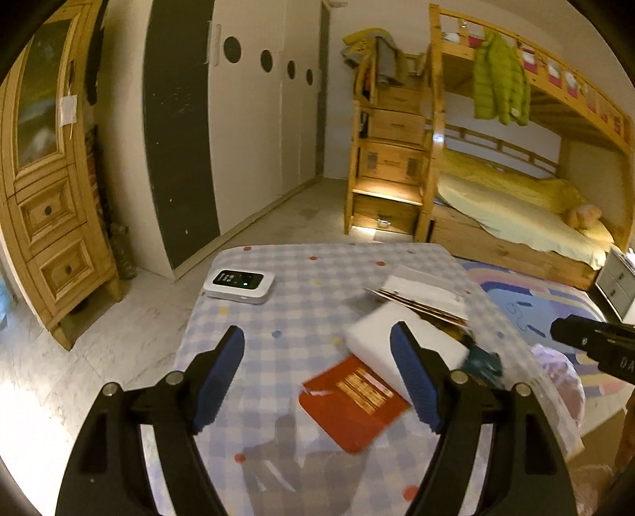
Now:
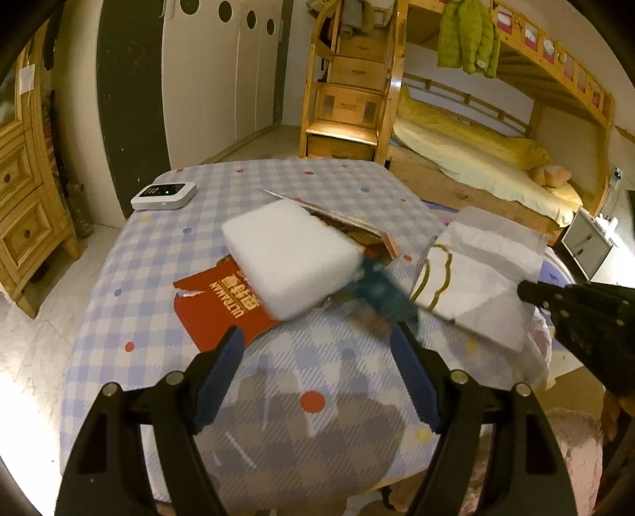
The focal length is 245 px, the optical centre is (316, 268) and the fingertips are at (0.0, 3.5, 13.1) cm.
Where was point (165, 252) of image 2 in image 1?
[258, 358]
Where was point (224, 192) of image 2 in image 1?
[304, 286]
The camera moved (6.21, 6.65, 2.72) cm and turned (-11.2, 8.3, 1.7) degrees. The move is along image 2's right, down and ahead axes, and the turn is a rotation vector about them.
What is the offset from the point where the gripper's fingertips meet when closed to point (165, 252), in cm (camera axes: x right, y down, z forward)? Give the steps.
Same point in image 1: (258, 358)
Lens distortion: too large to triangulate
Estimated depth ≈ 22.0 cm
Right of the camera ≈ -15.7 cm
Down from the camera ≈ -1.6 cm
Offset = (right, down, depth) - fingertips = (-15.7, -1.6, 22.0) - (0.0, 3.5, 13.1) = (-15.7, -5.1, 8.9) cm
Between the fingers? no
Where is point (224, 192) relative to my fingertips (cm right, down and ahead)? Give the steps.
Same point in image 1: (304, 286)
Lens distortion: too large to triangulate
Estimated depth ≈ 31.8 cm
Right of the camera ≈ -13.1 cm
Down from the camera ≈ -10.7 cm
Offset = (right, down, depth) - fingertips = (-13.1, -10.7, 31.8) - (0.0, 3.5, 13.1) = (-13.1, -14.2, 18.7) cm
Between the fingers? no
